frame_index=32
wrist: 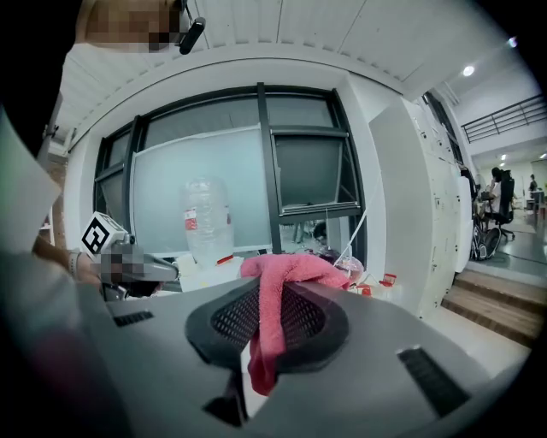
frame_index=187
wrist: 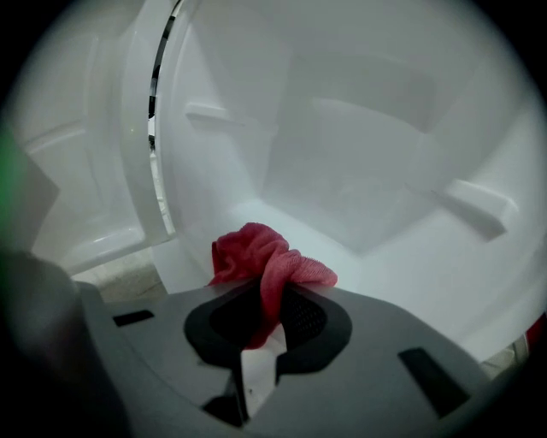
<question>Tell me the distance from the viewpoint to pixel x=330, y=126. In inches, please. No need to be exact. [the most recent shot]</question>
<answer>6 in</answer>
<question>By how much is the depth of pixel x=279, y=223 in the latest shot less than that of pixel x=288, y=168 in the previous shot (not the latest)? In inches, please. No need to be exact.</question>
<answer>41 in</answer>
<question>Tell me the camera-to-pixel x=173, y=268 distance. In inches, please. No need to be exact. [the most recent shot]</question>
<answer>5 in</answer>
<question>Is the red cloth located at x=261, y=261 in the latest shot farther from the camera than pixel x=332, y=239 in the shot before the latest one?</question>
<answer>no</answer>
